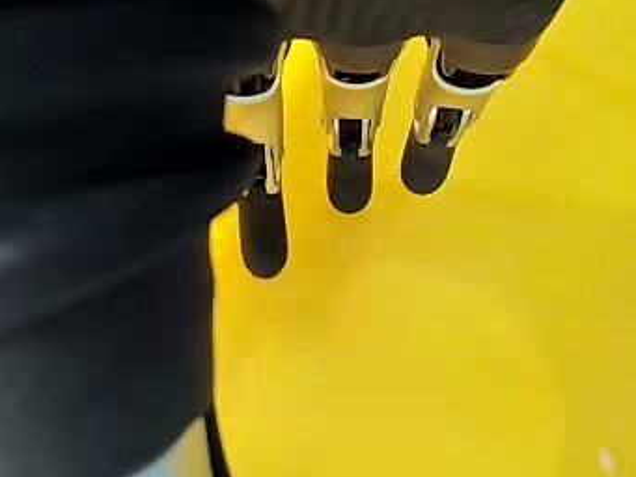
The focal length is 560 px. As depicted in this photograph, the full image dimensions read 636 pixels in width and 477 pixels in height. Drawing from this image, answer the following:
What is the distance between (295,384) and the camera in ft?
0.62

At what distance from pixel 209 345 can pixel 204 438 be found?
0.01m

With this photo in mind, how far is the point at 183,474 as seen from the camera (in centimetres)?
6.6

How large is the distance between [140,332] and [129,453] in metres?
0.01

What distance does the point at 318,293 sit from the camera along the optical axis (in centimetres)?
19.1

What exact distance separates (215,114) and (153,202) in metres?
0.01

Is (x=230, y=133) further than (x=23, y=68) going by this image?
Yes

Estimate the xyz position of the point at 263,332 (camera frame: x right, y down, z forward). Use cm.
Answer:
(-1.8, 3.1, 18.6)

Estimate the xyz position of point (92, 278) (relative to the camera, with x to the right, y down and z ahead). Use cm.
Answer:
(-2.0, 0.4, 5.1)

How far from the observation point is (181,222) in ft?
0.18

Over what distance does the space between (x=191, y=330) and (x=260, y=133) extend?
7.1cm

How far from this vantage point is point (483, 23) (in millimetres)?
78

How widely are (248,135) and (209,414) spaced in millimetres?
69

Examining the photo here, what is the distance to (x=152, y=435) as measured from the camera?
0.203 feet

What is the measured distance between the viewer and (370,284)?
0.20m

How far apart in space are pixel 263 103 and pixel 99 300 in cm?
7.7

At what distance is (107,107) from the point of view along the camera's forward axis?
47 millimetres

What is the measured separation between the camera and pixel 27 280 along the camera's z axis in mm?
48

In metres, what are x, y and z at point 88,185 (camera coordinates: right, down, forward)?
(-0.020, -0.005, 0.048)
